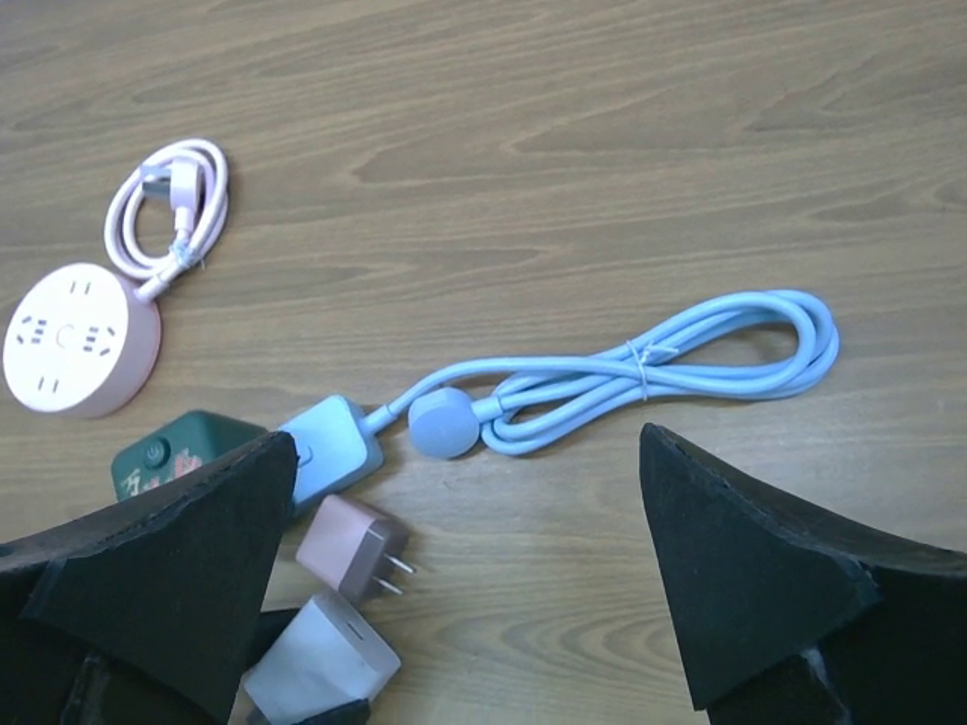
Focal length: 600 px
The distance separating the white charger at (82, 340) from the fingertips is 34.3 cm.
The approach-axis offset between the TCP and the green plug-in adapter is 6.9 cm.
